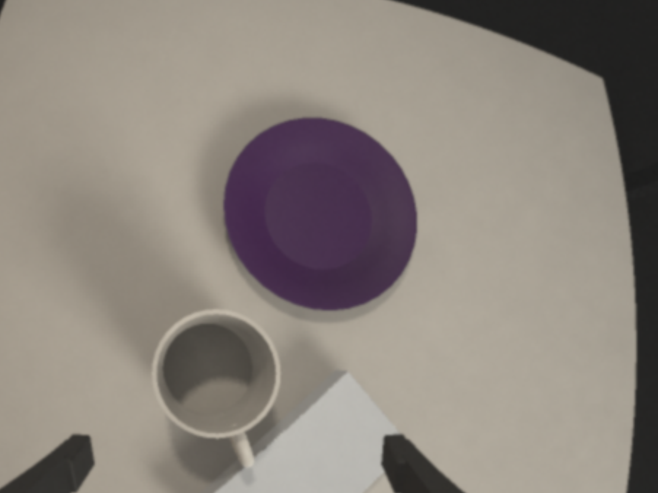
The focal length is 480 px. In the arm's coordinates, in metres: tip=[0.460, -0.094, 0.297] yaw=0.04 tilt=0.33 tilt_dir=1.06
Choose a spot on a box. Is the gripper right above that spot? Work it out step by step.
Box: at (293, 479)
Where the gripper would land: (198, 386)
Offset right in the image: about 0.078 m
Offset up in the image: about -0.082 m
Image right, in the arm's axes = (cos(yaw), sin(yaw)) = (cos(0.04), sin(0.04)) = (0.999, 0.040)
Image up, in the arm's axes = (-sin(yaw), cos(yaw)) = (-0.040, 0.999)
Move = offset right * image right + offset up * image up = 0.078 * (0.999, 0.040) + (-0.082) * (-0.040, 0.999) = (0.081, -0.079) m
New position = tip + move = (0.460, -0.094) + (0.081, -0.079) = (0.541, -0.173) m
Length of the move = sqrt(0.081^2 + (-0.079)^2) = 0.113 m
Lined up (within 0.02 m)? 0.113 >= 0.02, so no
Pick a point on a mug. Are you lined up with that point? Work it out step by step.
Mug: at (216, 377)
Where the gripper would land: (198, 386)
Offset right in the image: about 0.016 m
Offset up in the image: about 0.007 m
Image right, in the arm's axes = (cos(yaw), sin(yaw)) = (cos(0.04), sin(0.04)) = (0.999, 0.040)
Image up, in the arm's axes = (-sin(yaw), cos(yaw)) = (-0.040, 0.999)
Move = offset right * image right + offset up * image up = 0.016 * (0.999, 0.040) + 0.007 * (-0.040, 0.999) = (0.016, 0.008) m
New position = tip + move = (0.460, -0.094) + (0.016, 0.008) = (0.476, -0.086) m
Length of the move = sqrt(0.016^2 + 0.008^2) = 0.018 m
Lined up (within 0.02 m)? 0.018 < 0.02, so yes
